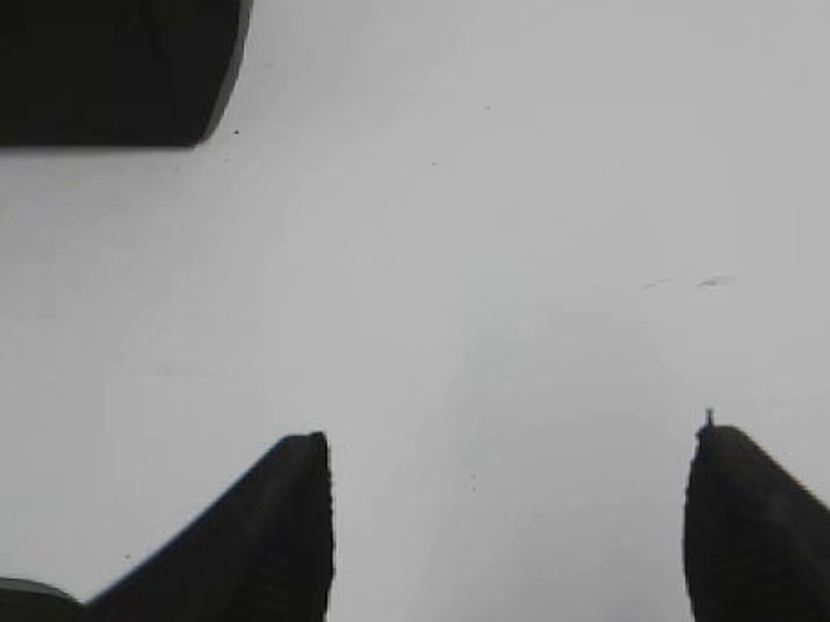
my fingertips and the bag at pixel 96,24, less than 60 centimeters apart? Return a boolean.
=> true
